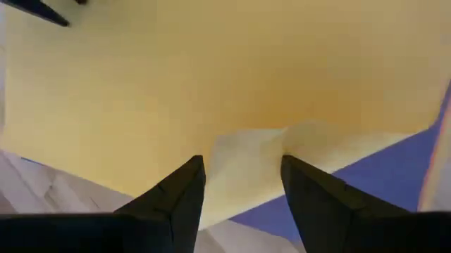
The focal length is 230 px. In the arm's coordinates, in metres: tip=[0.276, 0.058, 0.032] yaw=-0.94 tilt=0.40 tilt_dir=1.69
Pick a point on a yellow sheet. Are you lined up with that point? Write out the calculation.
Yellow sheet: at (166, 74)
Where the gripper would land: (263, 147)
Error right in the picture ≈ -0.067 m
Error up in the picture ≈ 0.047 m
Picture right, in the arm's axes = (cos(yaw), sin(yaw)) = (cos(-0.94), sin(-0.94)) = (0.590, -0.808)
Picture up, in the arm's axes = (-sin(yaw), cos(yaw)) = (0.808, 0.590)
Move = error right × picture right + error up × picture up = -0.067 × (0.590, -0.808) + 0.047 × (0.808, 0.590) = (-0.002, 0.082) m
New position = tip + move = (0.276, 0.058) + (-0.002, 0.082) = (0.274, 0.140) m
Distance to move = √((-0.002)² + 0.082²) = 0.082 m
Lined up (within 0.02 m)? 0.082 ≥ 0.02, so no
